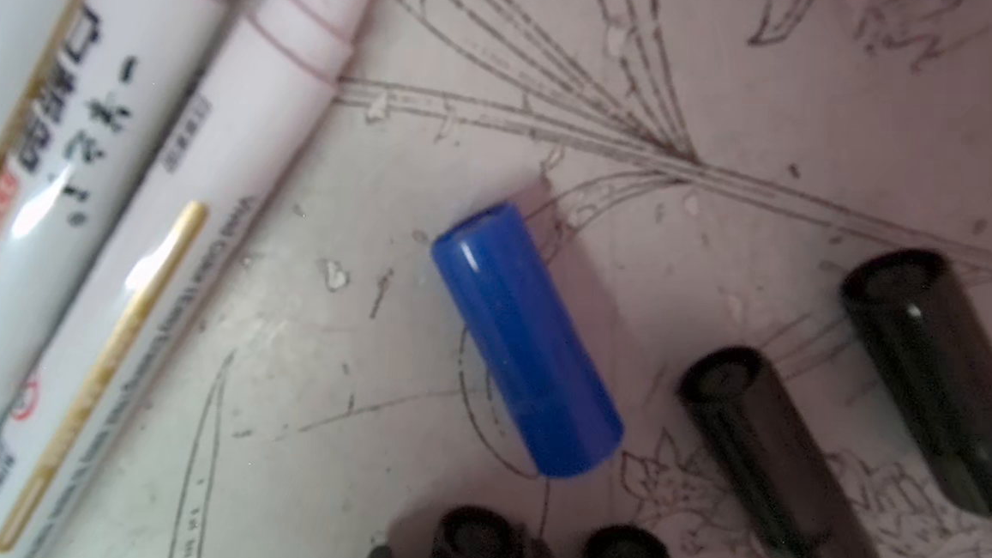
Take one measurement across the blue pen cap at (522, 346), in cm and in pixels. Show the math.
Actual size ≈ 1.3 cm
Edges: (485, 365), (572, 322)
Size in pixels = √((572 - 485)² + (365 - 322)²) = 97 px
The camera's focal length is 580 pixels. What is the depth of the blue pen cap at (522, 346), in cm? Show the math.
Distance = focal length · actual size / size in pixels = 580 · 1.3 / 97 = 7.8 cm
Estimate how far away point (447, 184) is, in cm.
8.2
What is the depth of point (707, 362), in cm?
8.5
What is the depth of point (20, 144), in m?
0.07
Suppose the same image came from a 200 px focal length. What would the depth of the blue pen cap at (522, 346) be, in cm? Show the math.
Distance = focal length · actual size / size in pixels = 200 · 1.3 / 97 = 2.7 cm
